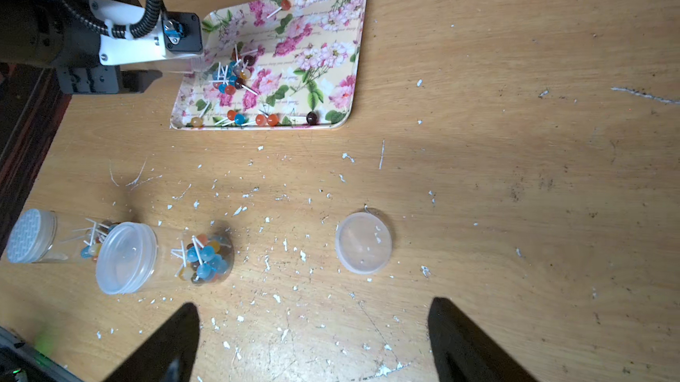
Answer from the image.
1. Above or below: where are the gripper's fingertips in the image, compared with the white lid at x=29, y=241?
below
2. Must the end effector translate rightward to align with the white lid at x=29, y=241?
no
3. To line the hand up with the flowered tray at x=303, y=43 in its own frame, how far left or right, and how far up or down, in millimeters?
left: 12, up: 67
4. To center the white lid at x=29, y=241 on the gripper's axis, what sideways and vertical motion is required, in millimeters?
left: 302, down: 105
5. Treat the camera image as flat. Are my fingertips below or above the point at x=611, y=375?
above
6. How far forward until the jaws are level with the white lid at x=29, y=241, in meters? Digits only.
0.15
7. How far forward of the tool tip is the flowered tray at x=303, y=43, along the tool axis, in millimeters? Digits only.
341
